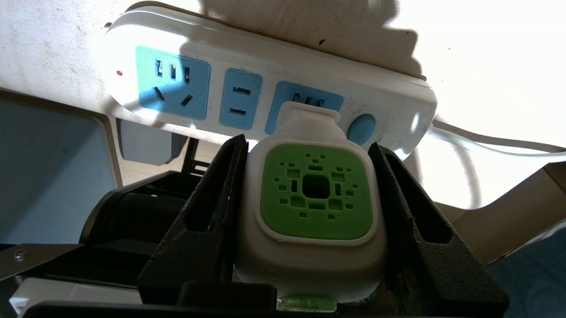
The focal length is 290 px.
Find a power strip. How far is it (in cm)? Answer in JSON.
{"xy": [205, 76], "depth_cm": 14.0}
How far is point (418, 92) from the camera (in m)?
0.15
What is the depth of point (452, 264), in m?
0.06
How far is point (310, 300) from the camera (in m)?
0.08
